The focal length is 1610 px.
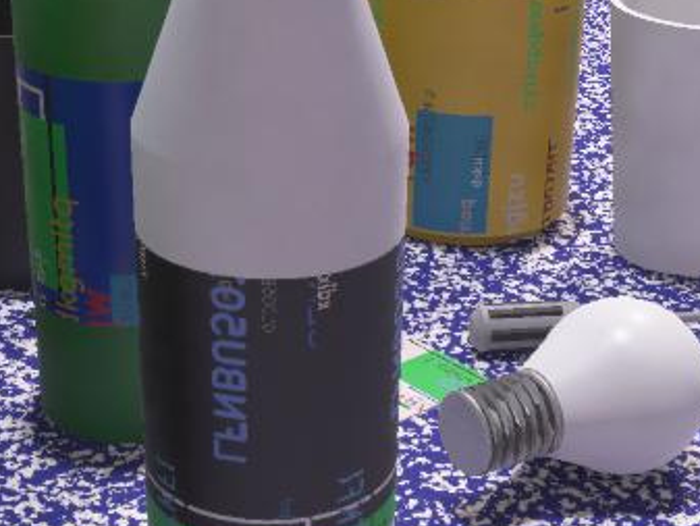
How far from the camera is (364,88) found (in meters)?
0.33

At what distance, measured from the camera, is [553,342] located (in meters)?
0.47

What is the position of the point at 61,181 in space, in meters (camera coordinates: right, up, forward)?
(-0.082, 0.023, 0.459)

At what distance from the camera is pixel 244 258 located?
0.33m

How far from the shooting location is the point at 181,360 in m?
0.35

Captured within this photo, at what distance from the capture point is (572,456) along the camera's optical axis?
459 millimetres

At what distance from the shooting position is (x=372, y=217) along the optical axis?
337mm

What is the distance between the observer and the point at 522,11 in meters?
0.59

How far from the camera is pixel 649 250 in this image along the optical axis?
60.9 centimetres

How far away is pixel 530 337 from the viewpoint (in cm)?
54.1

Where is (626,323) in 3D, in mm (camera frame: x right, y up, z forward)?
(79, -17, 459)
